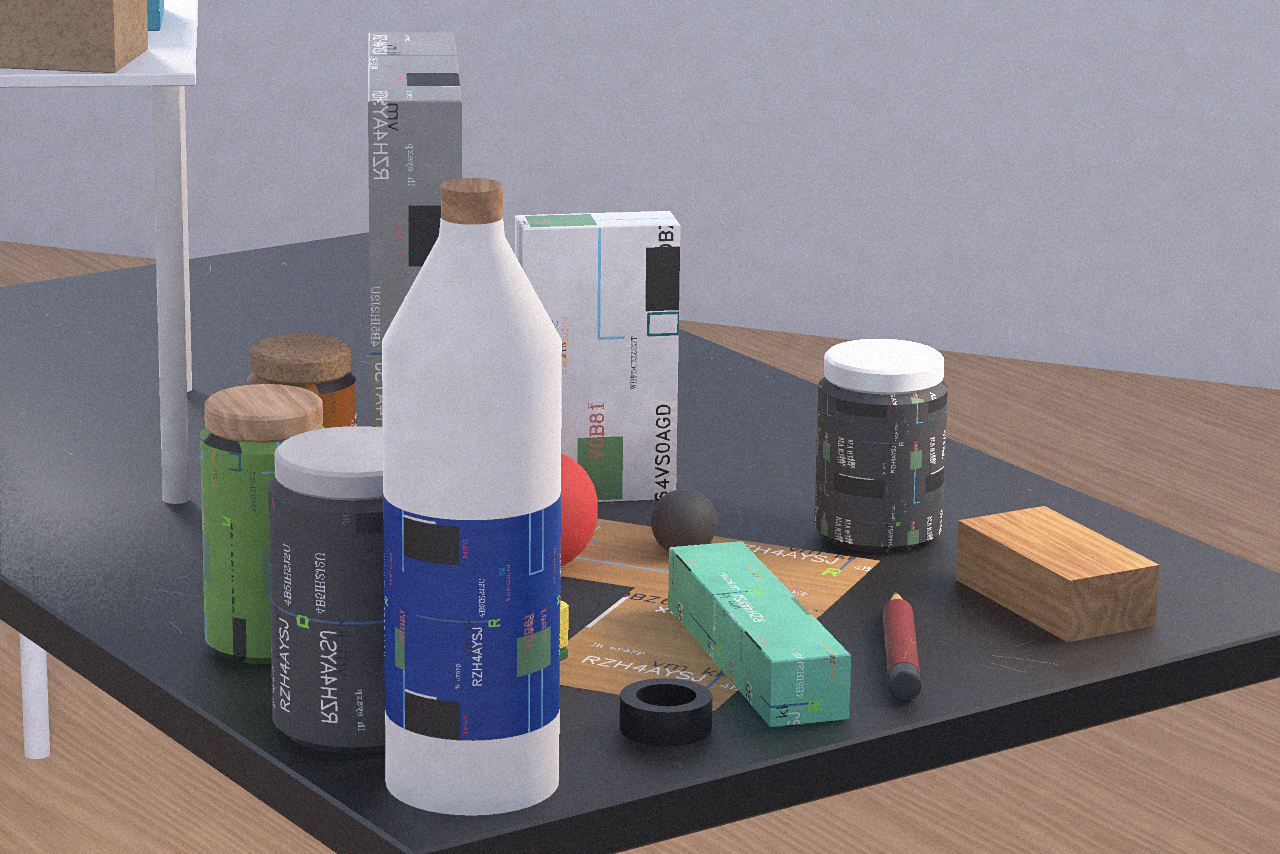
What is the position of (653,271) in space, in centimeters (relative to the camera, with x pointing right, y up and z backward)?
(0.8, 9.6, -224.7)

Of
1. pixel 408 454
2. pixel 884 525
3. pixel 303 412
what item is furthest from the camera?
pixel 884 525

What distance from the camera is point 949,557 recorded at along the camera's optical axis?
7.205 feet

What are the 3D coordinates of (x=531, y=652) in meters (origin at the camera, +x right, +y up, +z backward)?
(-0.054, -0.111, -1.805)

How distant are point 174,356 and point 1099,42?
130.73 inches

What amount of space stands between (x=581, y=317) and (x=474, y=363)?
1.648ft

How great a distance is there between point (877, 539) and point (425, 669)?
46.8 cm

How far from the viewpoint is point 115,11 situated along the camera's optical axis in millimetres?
2162

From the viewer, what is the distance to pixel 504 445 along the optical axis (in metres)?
1.76

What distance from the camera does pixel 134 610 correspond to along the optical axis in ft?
6.86

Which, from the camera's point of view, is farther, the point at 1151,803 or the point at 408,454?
the point at 1151,803

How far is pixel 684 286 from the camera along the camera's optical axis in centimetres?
573.2

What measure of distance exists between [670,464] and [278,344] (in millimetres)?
293

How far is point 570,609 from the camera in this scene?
210.1 centimetres

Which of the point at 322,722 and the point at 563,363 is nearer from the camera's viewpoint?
the point at 322,722

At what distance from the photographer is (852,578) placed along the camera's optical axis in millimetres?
2157

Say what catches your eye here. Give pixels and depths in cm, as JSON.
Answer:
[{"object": "marker", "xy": [901, 649], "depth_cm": 199.8}, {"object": "ball", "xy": [683, 519], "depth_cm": 217.0}]

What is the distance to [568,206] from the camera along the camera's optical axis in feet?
18.92
